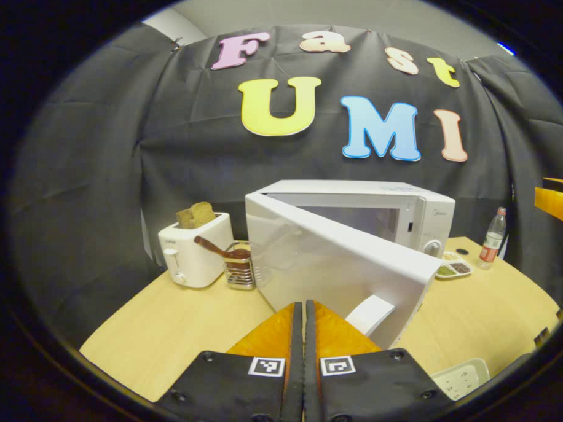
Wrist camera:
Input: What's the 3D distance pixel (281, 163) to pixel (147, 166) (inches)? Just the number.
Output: 25.0
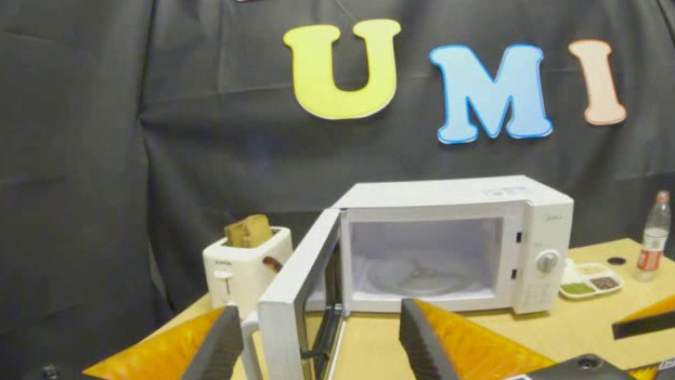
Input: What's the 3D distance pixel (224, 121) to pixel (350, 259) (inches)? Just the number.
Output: 25.2
